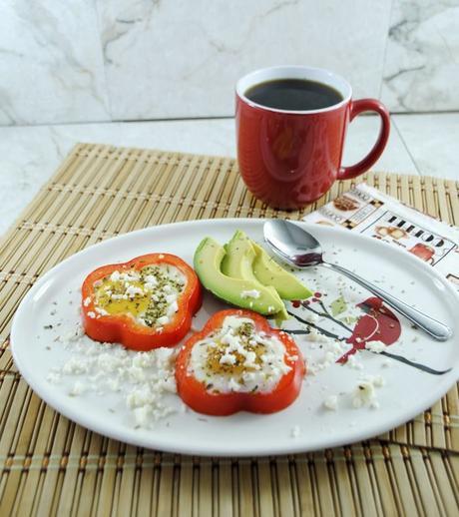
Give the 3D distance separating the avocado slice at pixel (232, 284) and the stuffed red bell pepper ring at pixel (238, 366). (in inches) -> about 3.2 in
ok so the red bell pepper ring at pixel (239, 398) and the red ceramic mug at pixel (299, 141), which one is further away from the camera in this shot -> the red ceramic mug
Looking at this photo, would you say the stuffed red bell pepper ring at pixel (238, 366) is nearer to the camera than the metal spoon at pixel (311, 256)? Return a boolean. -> true
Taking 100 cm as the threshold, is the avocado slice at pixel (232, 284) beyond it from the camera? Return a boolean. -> false
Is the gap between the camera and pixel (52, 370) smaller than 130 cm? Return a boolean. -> true
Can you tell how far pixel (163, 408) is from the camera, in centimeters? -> about 56.4 cm
